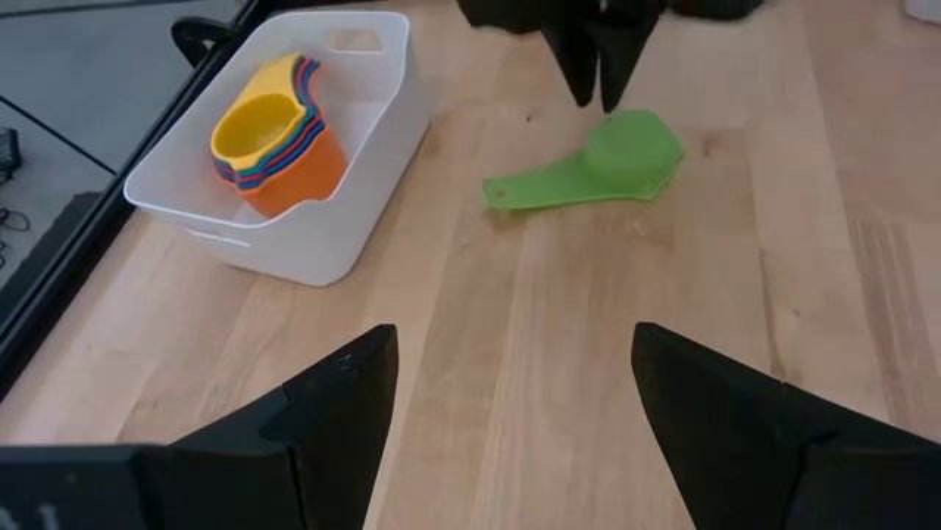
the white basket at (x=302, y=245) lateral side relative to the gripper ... Left
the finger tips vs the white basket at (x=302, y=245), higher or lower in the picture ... Lower
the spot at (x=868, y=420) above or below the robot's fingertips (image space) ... Below
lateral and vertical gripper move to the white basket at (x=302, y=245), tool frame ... Left: 11.5 cm and down: 2.8 cm
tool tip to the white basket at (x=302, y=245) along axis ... 17.7 cm
